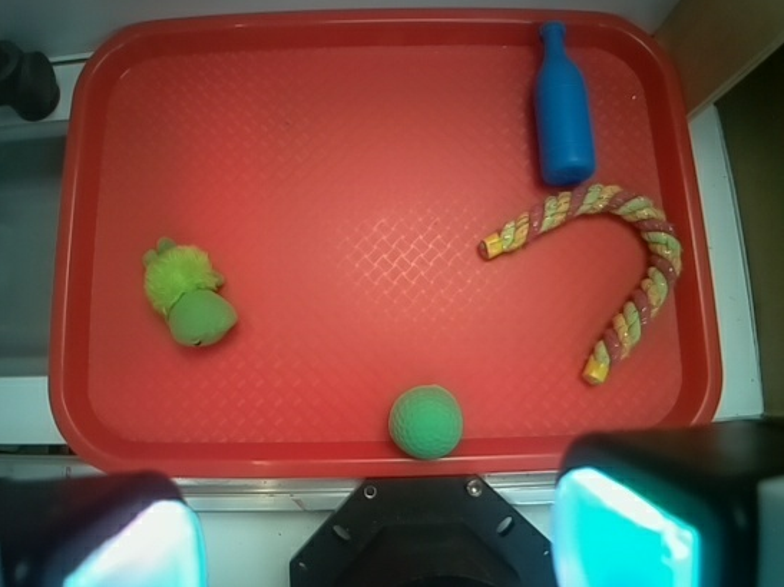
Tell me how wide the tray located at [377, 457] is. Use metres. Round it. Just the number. 0.40
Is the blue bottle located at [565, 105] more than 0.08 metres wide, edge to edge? Nope.
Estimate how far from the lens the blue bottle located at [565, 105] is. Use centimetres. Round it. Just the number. 28
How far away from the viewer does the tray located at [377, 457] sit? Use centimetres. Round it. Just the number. 27
